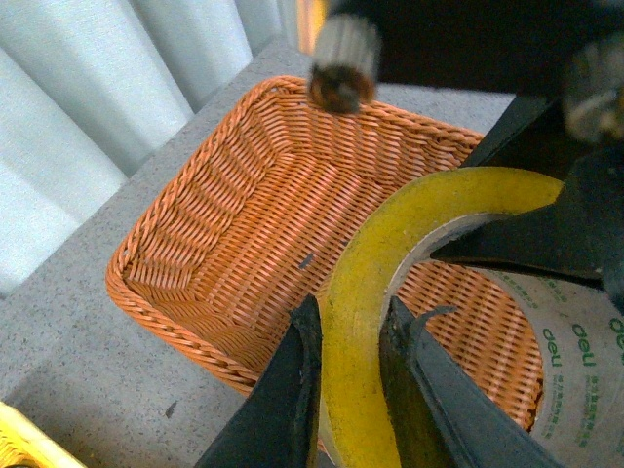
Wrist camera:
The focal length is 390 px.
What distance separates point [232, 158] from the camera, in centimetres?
approx. 34.7 cm
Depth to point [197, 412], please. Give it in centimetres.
approx. 28.5 cm
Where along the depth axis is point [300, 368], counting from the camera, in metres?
approx. 0.073 m
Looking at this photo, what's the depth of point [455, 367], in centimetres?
approx. 7.3 cm
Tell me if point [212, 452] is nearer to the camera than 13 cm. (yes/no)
yes
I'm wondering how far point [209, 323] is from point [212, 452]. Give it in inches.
approx. 9.4 in
